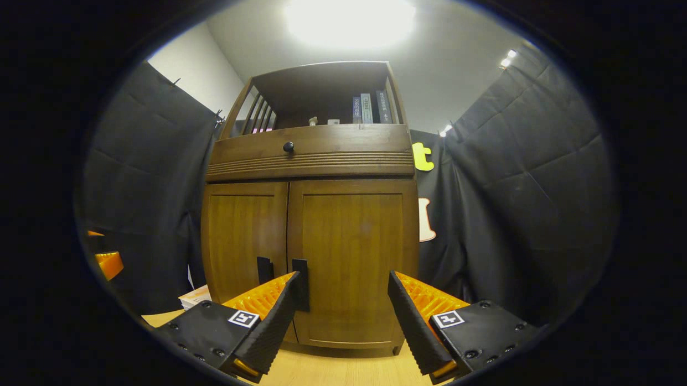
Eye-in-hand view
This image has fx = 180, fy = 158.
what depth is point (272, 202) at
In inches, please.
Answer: 14.2 in, roughly.
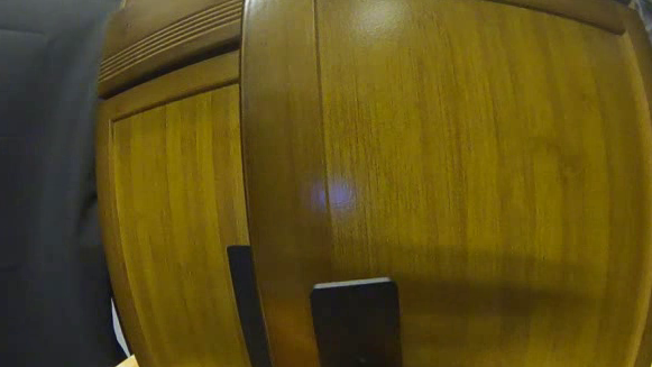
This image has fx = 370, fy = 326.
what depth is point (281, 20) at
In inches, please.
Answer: 5.8 in, roughly.
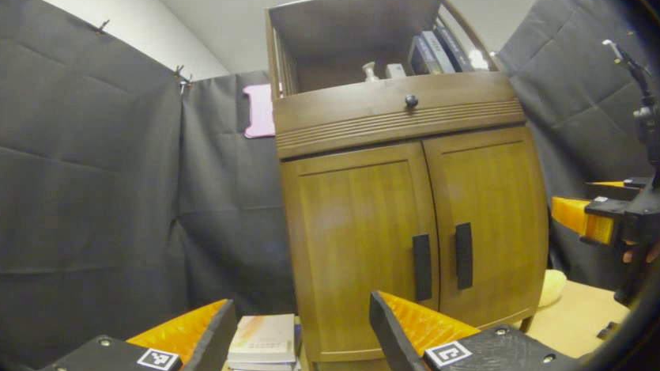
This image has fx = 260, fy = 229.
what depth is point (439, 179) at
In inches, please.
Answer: 18.5 in, roughly.
